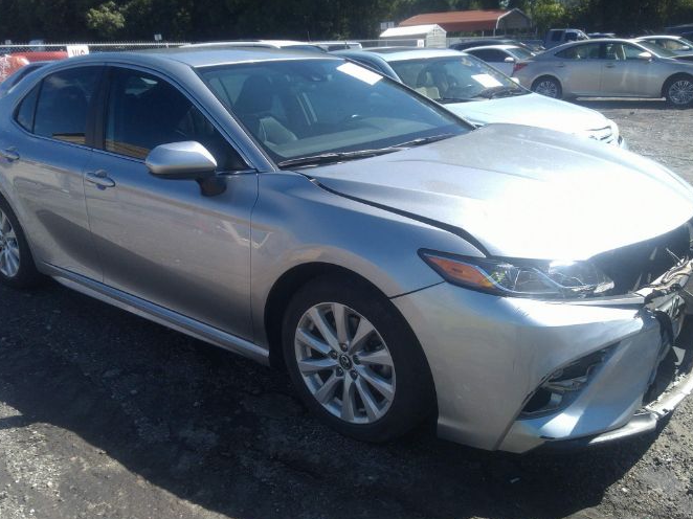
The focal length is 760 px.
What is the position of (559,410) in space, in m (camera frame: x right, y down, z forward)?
(0.82, 0.58, 2.95)

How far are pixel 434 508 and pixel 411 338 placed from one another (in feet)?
2.28

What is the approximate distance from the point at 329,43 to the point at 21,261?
36.7 feet

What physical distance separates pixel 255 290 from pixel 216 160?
0.71 m

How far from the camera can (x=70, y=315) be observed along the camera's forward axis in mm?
5246

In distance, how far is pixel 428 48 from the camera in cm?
1006

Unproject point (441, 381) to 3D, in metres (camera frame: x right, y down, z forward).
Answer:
(0.38, 0.49, 3.09)

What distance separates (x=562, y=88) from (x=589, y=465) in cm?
1654

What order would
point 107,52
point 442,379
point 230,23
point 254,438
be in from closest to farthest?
point 442,379 < point 254,438 < point 107,52 < point 230,23

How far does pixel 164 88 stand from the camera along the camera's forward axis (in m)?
4.24

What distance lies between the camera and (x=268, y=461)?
11.3 ft

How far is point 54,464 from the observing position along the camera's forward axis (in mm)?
3477

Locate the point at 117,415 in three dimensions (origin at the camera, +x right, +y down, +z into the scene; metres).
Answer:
(-1.18, 0.81, 3.89)

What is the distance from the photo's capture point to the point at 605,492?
3.18m

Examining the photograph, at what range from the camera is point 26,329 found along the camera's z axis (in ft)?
16.5

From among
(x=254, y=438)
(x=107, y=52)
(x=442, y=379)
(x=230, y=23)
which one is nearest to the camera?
(x=442, y=379)

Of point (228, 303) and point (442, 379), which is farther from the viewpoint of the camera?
point (228, 303)

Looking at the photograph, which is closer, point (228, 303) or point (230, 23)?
point (228, 303)

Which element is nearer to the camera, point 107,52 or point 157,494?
point 157,494

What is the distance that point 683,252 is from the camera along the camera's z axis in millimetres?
3540

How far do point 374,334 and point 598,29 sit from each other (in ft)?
161

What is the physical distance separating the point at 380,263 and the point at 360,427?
31.8 inches

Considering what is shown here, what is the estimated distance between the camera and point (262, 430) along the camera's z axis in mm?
3707
